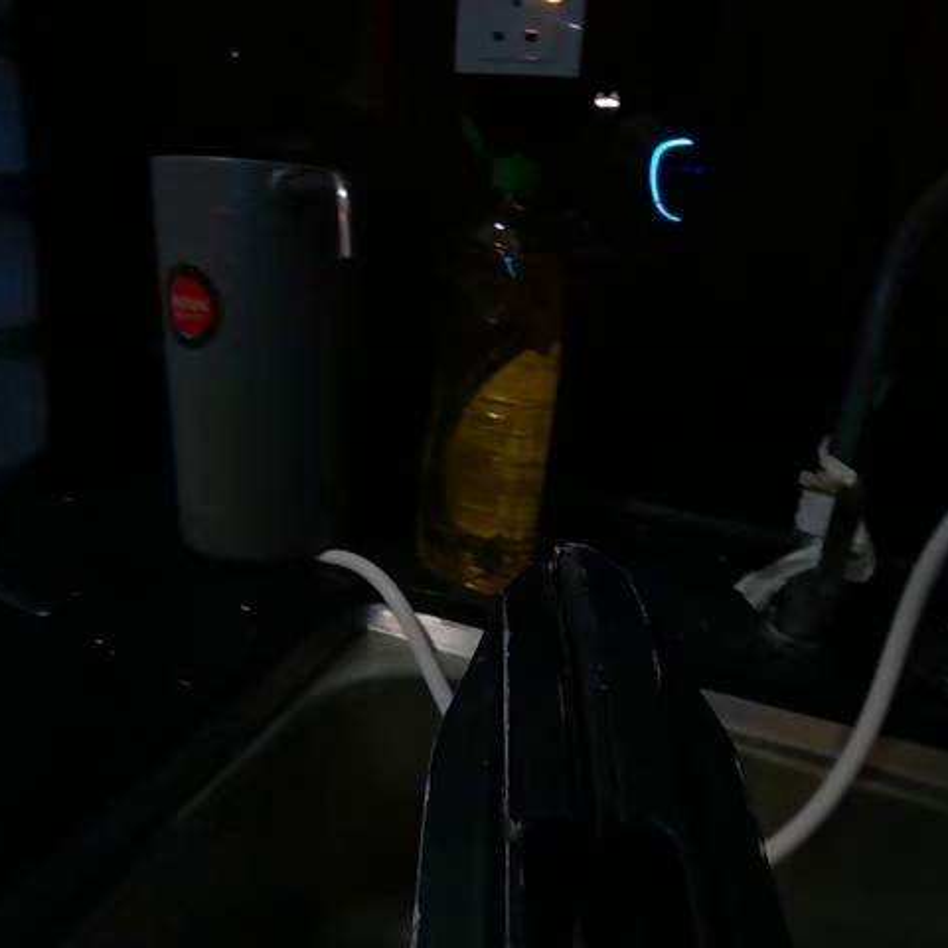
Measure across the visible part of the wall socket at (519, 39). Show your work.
True span ≈ 7.5 cm
Endpoints: (457, 39), (581, 39)
Apparent span = 581 − 457 = 124 px
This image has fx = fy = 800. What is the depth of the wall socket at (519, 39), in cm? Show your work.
Distance = focal length × true span ÷ apparent span = 800 × 7.5 ÷ 124 = 48.4 cm
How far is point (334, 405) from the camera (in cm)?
46.7
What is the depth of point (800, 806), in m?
0.405
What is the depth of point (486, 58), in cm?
47.2
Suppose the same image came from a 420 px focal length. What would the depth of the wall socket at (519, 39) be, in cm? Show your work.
Distance = focal length × true span ÷ apparent span = 420 × 7.5 ÷ 124 = 25.4 cm
